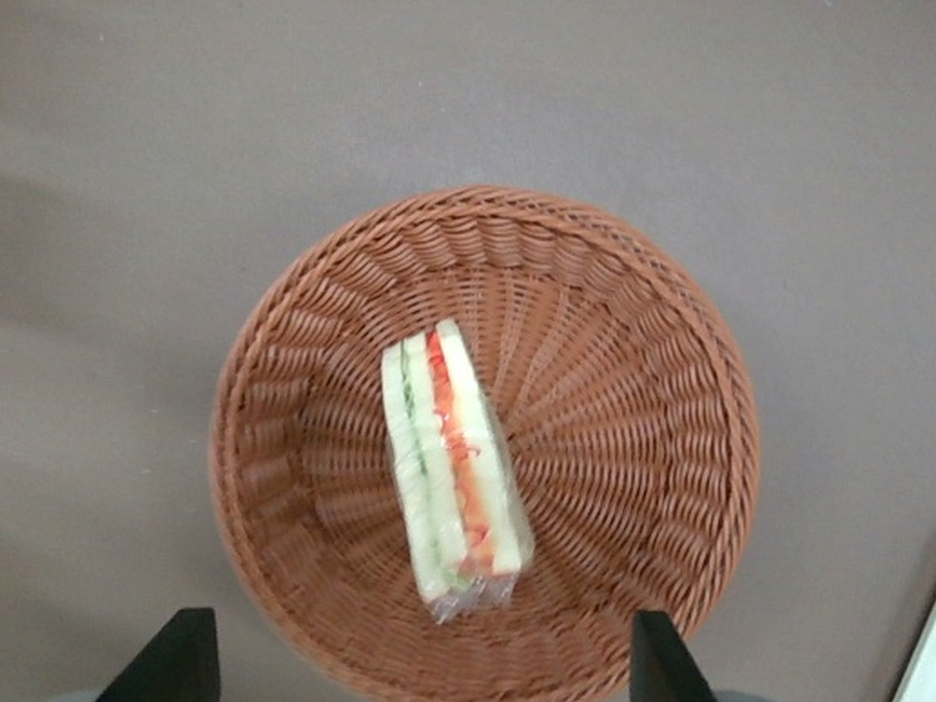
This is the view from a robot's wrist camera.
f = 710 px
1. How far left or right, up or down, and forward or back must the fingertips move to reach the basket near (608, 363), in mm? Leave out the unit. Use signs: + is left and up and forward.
-87, 30, 253
